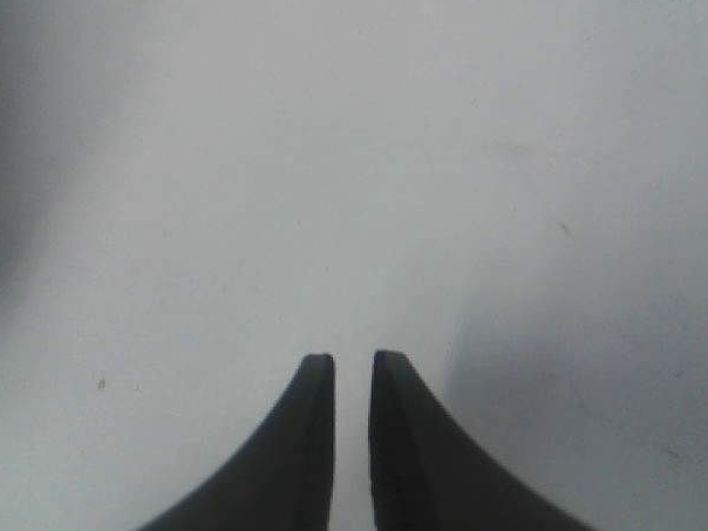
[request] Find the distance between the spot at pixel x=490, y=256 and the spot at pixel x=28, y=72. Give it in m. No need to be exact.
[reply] approx. 0.23 meters
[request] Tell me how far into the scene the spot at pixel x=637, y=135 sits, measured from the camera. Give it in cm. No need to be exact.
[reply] approx. 22 centimeters
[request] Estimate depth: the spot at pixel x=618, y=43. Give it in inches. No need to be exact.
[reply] approx. 9 inches
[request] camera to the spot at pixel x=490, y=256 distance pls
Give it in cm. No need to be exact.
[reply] approx. 22 centimeters
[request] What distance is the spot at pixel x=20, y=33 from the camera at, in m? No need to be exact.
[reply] approx. 0.27 meters
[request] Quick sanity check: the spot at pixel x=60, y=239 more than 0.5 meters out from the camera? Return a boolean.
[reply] false
